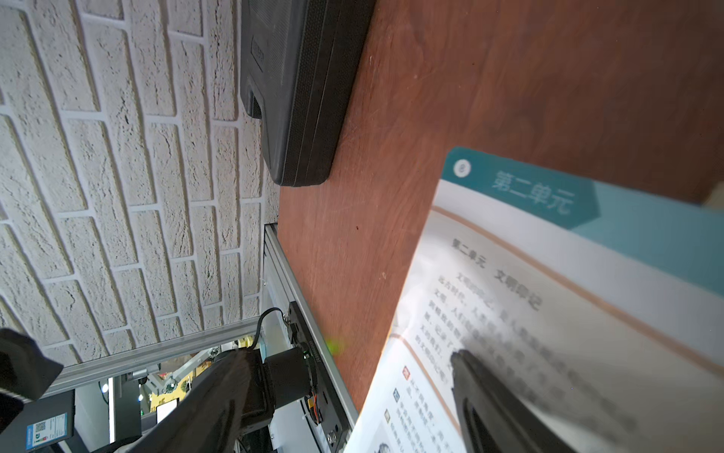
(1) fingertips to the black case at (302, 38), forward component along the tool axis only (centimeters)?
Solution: 17.2 cm
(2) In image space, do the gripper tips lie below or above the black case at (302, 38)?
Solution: below
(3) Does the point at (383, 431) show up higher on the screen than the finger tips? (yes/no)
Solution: no
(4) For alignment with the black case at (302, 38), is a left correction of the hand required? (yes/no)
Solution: yes
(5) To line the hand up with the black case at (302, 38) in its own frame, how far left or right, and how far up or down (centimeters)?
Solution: 4.0 cm to the left, 11.9 cm up
